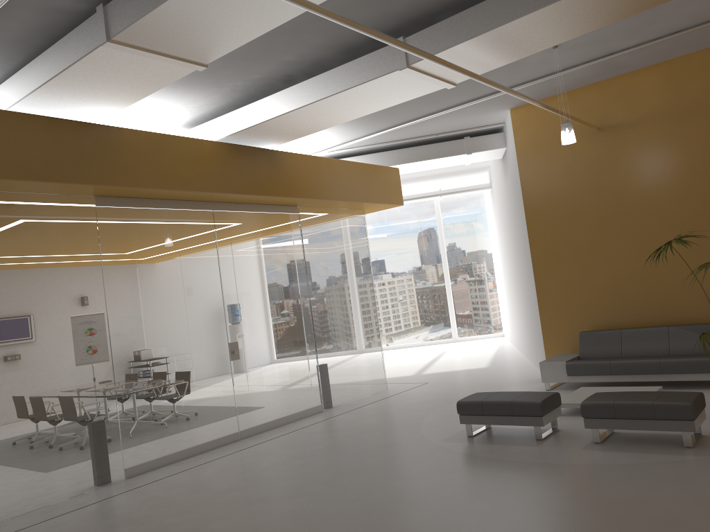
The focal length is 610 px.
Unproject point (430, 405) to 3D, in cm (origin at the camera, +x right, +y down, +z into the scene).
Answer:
(112, 205, 903)

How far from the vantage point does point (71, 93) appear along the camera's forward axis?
6.16 m

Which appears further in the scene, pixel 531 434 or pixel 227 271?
pixel 227 271

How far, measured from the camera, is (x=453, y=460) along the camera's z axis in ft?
19.9

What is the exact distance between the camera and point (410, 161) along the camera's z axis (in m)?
11.7

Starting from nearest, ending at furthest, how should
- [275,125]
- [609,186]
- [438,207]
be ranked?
[275,125] → [609,186] → [438,207]

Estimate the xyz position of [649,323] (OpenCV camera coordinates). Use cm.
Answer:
(434, 85, 906)

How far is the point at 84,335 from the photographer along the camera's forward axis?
686 centimetres

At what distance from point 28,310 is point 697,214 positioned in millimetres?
8578

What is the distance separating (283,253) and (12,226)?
3.94 metres

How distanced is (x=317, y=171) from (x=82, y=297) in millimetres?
4071

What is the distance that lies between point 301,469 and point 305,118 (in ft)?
13.8

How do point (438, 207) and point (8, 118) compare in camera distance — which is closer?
point (8, 118)

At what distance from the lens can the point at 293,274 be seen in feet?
31.4

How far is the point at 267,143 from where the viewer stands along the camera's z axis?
875 centimetres

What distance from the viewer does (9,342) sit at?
246 inches

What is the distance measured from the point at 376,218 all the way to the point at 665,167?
416 inches

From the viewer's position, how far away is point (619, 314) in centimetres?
932

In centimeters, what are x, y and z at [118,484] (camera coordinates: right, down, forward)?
(-263, 243, 682)

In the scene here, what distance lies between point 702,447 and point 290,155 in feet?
20.9

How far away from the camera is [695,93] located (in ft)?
28.1

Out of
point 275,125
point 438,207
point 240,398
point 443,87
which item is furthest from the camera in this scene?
point 438,207
